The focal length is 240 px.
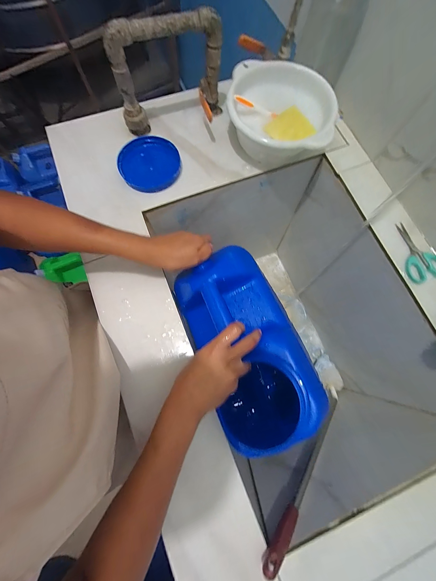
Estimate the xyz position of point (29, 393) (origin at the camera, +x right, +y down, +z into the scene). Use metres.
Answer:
(-0.162, 0.088, 0.204)

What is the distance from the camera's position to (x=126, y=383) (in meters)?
0.386

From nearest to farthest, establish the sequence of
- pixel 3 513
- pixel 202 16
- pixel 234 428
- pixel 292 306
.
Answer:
pixel 3 513 < pixel 234 428 < pixel 202 16 < pixel 292 306

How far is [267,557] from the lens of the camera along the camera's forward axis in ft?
1.030

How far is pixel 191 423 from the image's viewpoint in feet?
0.954

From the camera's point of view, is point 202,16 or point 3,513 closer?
point 3,513

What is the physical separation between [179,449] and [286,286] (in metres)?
0.659

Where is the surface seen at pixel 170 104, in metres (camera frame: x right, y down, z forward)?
(-0.105, -0.416, 0.531)

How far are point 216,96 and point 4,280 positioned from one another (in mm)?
511

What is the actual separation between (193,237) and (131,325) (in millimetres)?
183

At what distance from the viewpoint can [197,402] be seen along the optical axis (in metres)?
0.293

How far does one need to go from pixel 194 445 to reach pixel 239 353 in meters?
0.174

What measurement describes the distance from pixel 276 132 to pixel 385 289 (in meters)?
0.443

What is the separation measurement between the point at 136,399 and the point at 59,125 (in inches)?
22.79

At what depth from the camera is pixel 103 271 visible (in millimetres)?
429

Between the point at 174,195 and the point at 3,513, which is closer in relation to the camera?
the point at 3,513

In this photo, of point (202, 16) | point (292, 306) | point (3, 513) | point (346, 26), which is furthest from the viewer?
point (292, 306)

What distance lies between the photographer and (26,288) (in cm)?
27.2

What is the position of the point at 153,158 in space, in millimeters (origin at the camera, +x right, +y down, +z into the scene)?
(-134, -275, 495)

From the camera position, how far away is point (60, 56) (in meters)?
1.094

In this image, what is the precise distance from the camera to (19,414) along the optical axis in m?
0.187

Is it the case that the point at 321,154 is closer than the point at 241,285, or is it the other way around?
the point at 241,285

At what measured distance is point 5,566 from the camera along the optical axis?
0.150m
